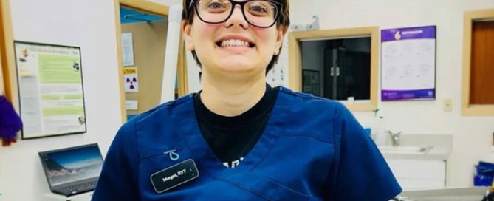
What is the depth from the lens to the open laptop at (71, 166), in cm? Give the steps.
Opposite edges: (43, 170), (103, 159)
Actual size parallel to the image plane ≈ 33.2 cm
Size in the image = √((103 - 43)² + (170 - 159)²) = 61 px
Focal length ≈ 380 px
Distance from the camera = focal length × actual size / size in the image = 380 × 33.2 / 61 = 206.8 cm
